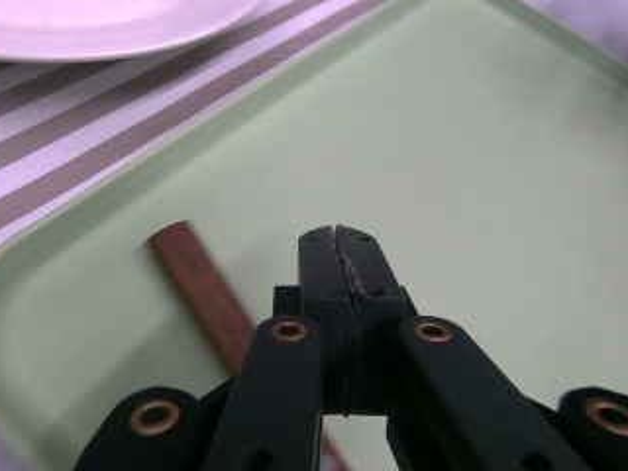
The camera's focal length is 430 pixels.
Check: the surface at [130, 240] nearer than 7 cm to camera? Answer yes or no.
No
